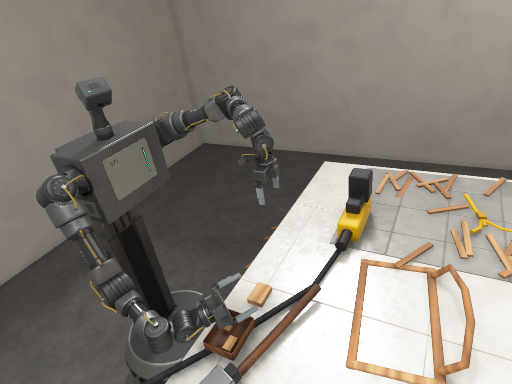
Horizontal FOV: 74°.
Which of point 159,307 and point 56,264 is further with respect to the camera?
point 56,264

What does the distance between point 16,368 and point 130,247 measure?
4.116 feet

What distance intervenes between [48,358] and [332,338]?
1.903 meters

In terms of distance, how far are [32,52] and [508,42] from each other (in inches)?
148.32

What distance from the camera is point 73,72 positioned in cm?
301.2

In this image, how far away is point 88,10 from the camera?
305.3 cm

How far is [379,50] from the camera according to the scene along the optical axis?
10.283 feet

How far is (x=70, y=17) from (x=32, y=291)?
7.520 ft

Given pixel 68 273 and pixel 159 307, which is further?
pixel 68 273

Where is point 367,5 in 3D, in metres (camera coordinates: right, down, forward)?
(0.984, -1.645, 2.996)

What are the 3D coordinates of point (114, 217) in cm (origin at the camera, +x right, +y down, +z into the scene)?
(-52.4, 9.4, 125.7)

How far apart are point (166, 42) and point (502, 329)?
4013 mm

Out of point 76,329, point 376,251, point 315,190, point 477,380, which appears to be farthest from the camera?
point 76,329

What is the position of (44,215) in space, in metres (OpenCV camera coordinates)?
(-1.845, 0.205, 2.962)

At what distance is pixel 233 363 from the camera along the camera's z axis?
1034 millimetres

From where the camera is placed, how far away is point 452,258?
1.267m

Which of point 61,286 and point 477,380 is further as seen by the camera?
point 61,286

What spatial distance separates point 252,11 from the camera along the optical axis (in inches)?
137.84

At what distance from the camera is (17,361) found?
2089 mm

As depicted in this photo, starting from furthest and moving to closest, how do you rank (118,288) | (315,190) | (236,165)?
(236,165)
(315,190)
(118,288)

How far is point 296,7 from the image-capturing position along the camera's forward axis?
3.281m

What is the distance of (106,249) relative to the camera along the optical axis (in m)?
1.525

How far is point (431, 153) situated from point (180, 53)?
3064mm
